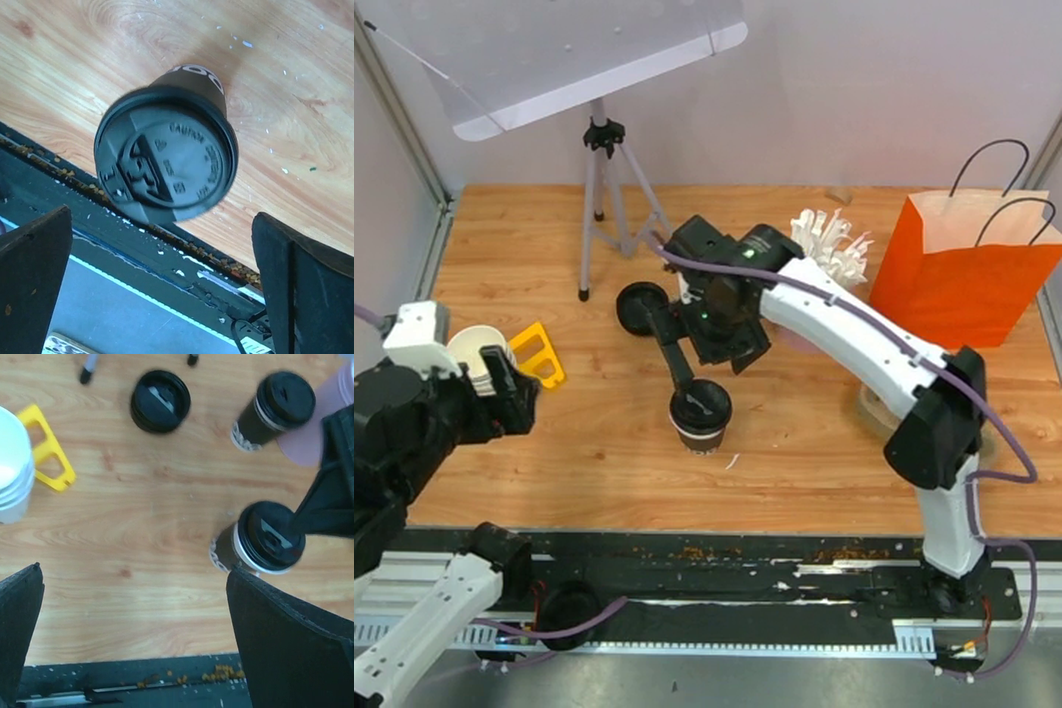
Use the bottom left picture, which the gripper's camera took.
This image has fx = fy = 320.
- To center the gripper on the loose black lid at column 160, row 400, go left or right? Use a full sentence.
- Aligning the TCP with the loose black lid at column 160, row 400 requires a shift to the right.
